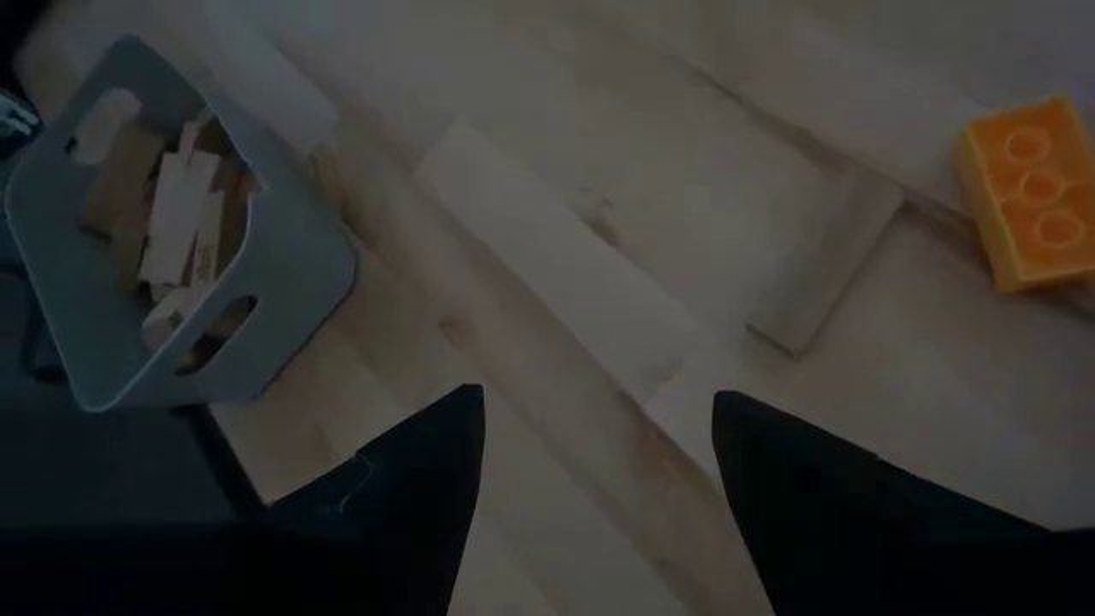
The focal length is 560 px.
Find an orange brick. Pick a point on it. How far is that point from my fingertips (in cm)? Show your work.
Where the fingertips would meet: at (607, 406), depth ≈ 10.9 cm
Orange brick: at (1027, 165), depth ≈ 19.5 cm
Forward = object depth - fingertip depth = 19.5 - 10.9 = 8.6 cm
Right of the fingertips ≈ 15.7 cm
Down from the fingertips ≈ -7.1 cm
Straight-line distance = √(forward² + right² + down²) = √(8.6² + 15.7² + (-7.1)²) = 19.3 cm
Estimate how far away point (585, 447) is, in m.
0.257
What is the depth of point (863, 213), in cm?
22.7
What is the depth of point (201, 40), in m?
0.434
